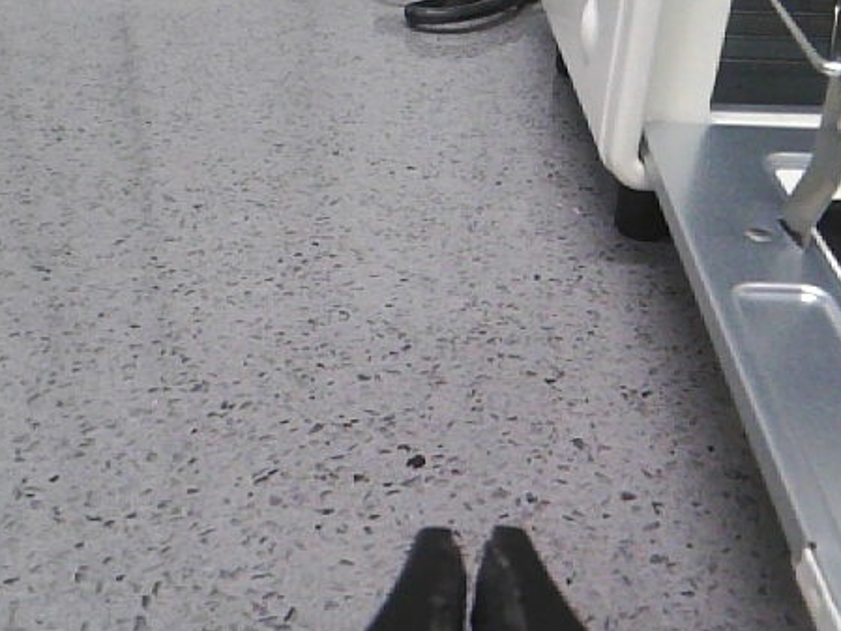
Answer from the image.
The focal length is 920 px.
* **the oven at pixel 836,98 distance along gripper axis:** 9.6 centimeters
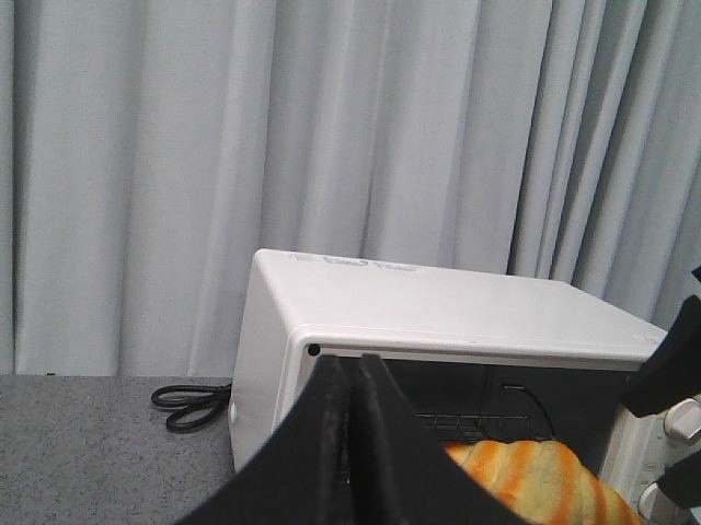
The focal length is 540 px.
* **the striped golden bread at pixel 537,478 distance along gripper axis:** 19.1 centimeters
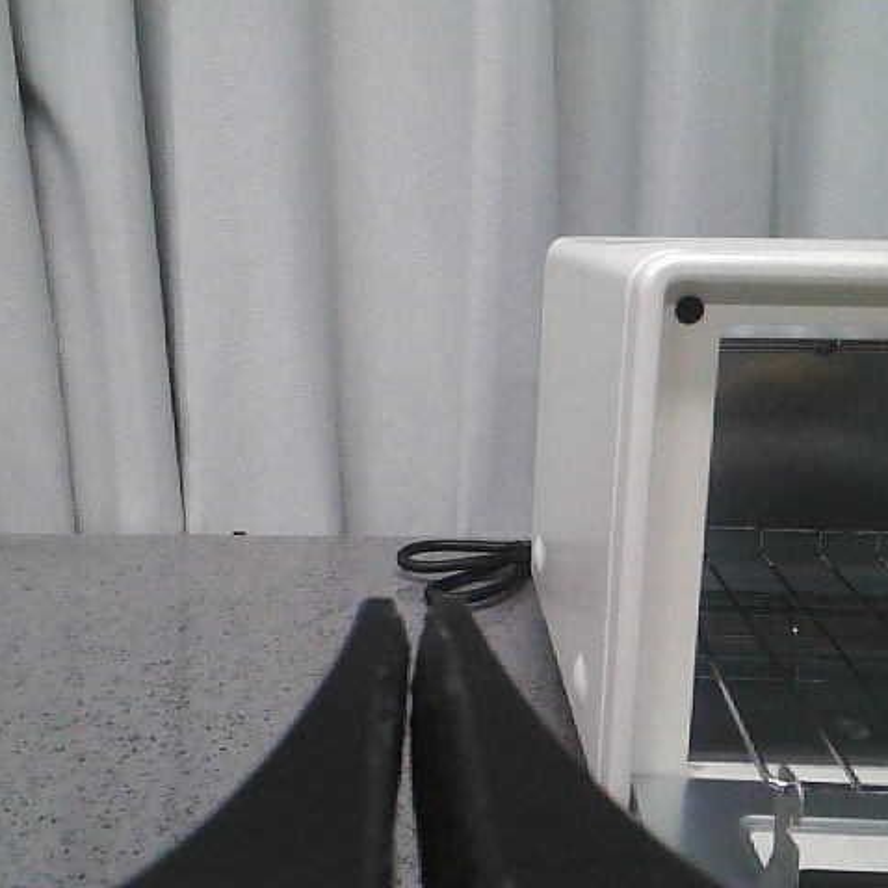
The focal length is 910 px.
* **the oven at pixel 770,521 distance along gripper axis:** 28.8 centimeters
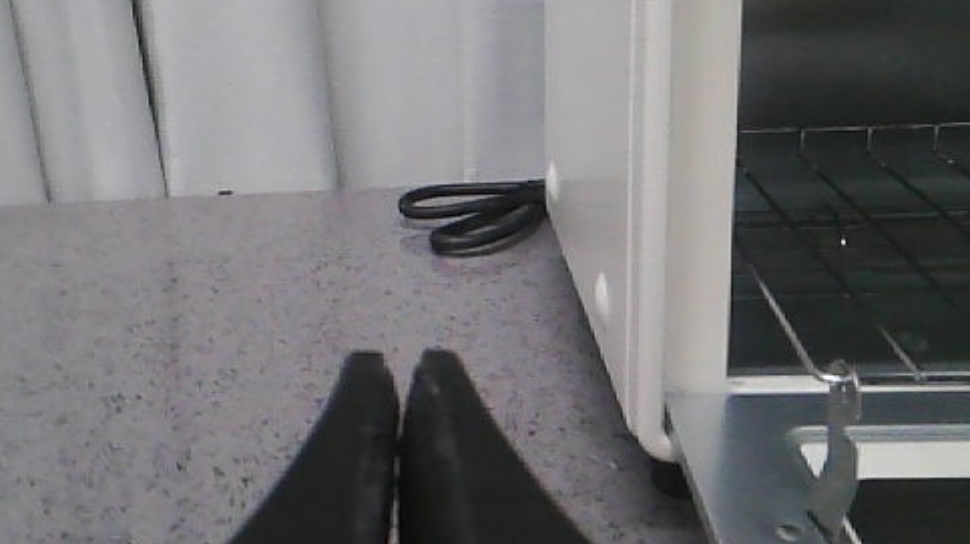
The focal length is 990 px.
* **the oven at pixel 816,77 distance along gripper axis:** 30.7 centimeters
